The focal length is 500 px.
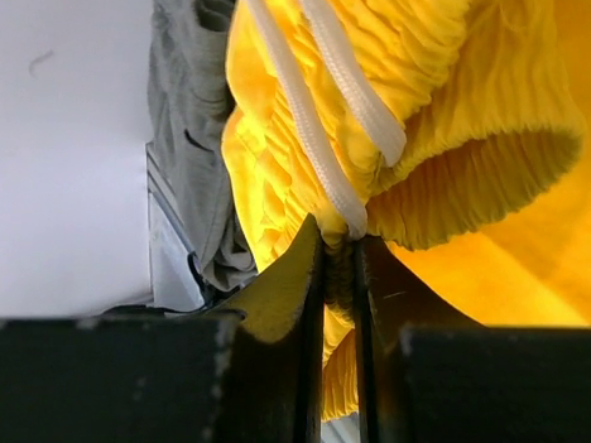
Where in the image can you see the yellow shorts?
(563, 143)

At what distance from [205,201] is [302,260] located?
28.3 cm

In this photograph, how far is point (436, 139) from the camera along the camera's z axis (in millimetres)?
141

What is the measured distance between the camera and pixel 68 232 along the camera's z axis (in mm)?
672

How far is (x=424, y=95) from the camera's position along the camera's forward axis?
5.19 inches

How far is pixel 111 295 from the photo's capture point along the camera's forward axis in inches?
30.26

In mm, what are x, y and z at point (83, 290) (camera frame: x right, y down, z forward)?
(-308, 99, 735)

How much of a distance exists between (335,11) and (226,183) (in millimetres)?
235

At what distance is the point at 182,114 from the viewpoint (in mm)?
365

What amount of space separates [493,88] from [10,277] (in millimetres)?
685

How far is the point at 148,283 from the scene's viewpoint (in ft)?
2.60

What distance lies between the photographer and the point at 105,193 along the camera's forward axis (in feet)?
2.20

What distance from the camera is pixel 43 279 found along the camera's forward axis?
2.262ft

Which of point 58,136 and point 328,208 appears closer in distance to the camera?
point 328,208

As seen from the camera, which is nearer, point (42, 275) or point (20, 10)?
point (20, 10)

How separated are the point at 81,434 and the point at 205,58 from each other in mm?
312

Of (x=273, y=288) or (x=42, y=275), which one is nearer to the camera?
(x=273, y=288)

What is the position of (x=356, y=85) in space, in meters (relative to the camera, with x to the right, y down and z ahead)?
(0.016, -0.037, 0.128)
